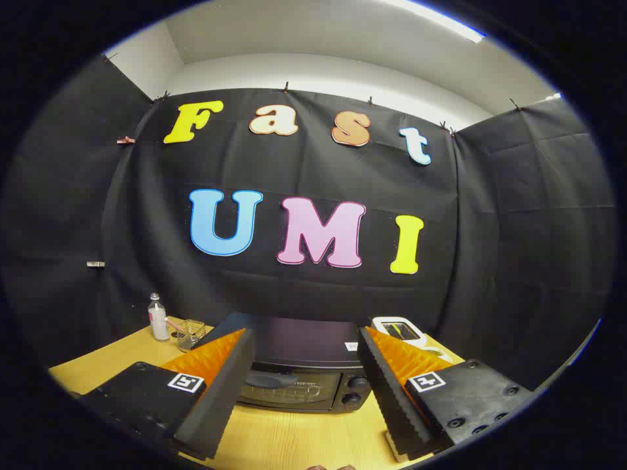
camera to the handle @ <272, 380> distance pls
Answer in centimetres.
About 24.2 cm.
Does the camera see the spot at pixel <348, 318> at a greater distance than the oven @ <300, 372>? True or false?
True.
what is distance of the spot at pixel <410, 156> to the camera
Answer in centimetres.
About 96.9 cm.
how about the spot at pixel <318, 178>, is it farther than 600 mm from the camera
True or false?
True.
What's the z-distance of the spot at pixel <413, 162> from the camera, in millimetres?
About 968 mm.
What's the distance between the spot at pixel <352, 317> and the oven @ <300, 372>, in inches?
About 25.4 in.
